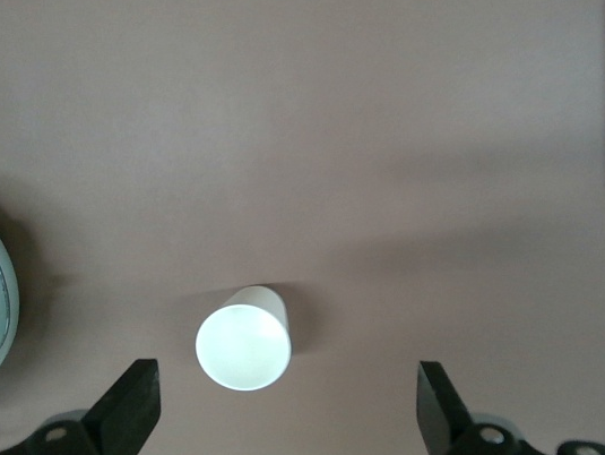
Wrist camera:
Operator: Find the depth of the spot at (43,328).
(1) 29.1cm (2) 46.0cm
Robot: 2
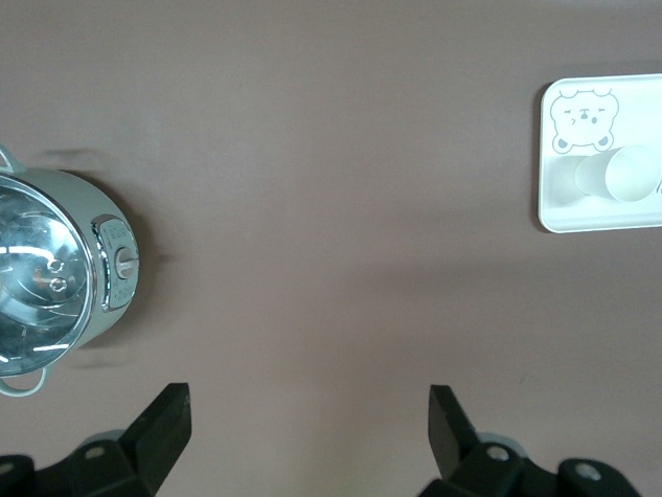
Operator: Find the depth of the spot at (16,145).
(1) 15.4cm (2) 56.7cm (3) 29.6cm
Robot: 2
